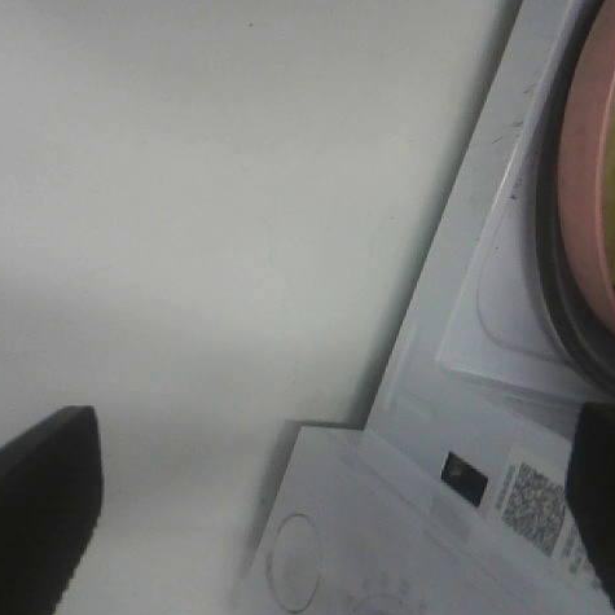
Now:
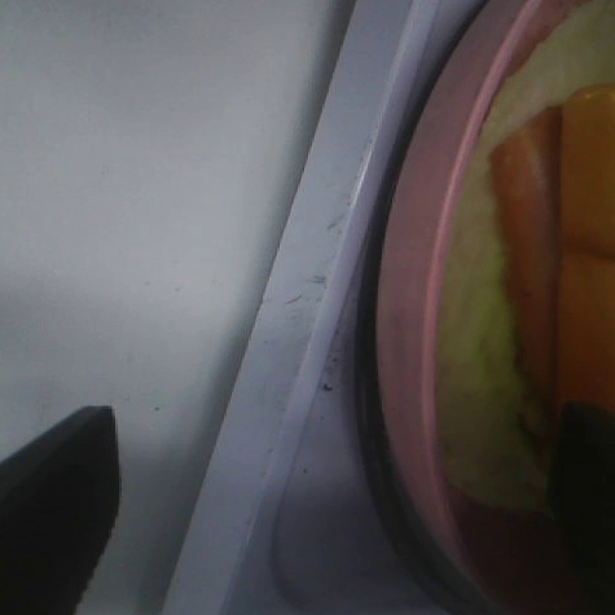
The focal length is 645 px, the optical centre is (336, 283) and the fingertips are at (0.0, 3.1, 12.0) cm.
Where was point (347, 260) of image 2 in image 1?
[535, 113]
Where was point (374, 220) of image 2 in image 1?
[553, 91]
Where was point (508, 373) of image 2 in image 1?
out of view
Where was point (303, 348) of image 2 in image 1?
[506, 166]
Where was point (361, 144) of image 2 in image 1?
[548, 40]
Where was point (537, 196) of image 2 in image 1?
out of view
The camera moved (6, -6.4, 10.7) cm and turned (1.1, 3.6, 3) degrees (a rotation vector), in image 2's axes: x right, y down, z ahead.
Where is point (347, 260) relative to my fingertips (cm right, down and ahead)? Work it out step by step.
Match in image 1: (535, 113)
Lens distortion: small
With the camera's turn undone = (535, 113) rotated by (-1.1, -3.6, -3) degrees = (482, 120)
Parallax in y = 120 − 260 = -140 px
Pixels from centre = 120 − 283 = -163 px
Depth = (focal length × move down − pixels from centre × move ahead) / parallax = (645 × (-6.4) − (-163) × 10.7) / (-140) = (-4128 − (-1744.1)) / (-140) = -2383.9 / (-140) = 17.0 cm
Right of the camera = (x − centre x) × depth / focal length = (347 − 336) × 17.0 / 645 = 0.3 cm
Down from the camera = (y − centre y) × depth / focal length = (260 − 283) × 17.0 / 645 = -0.6 cm
Offset = (right, down, depth) − fingertips = (0.3, -0.6, 17.0) − (0.0, 3.1, 12.0) = (0.3, -3.7, 5.0) cm
Between the fingers? no
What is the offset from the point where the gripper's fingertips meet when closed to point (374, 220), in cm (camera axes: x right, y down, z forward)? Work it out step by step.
Match in image 1: (553, 91)
Lens distortion: small
With the camera's turn undone = (553, 91) rotated by (-1.1, -3.6, -3) degrees = (498, 98)
Parallax in x = 498 − 374 = 124 px
Pixels from centre = 498 − 336 = 162 px
Depth = (focal length × move right − pixels from centre × move ahead) / parallax = (645 × 6 − 162 × 10.7) / 124 = (3870 − 1733.4) / 124 = 2136.6 / 124 = 17.2 cm
Right of the camera = (x − centre x) × depth / focal length = (374 − 336) × 17.2 / 645 = 1.0 cm
Down from the camera = (y − centre y) × depth / focal length = (220 − 283) × 17.2 / 645 = -1.7 cm
Offset = (right, down, depth) − fingertips = (1.0, -1.7, 17.2) − (0.0, 3.1, 12.0) = (1.0, -4.8, 5.2) cm
Between the fingers? no
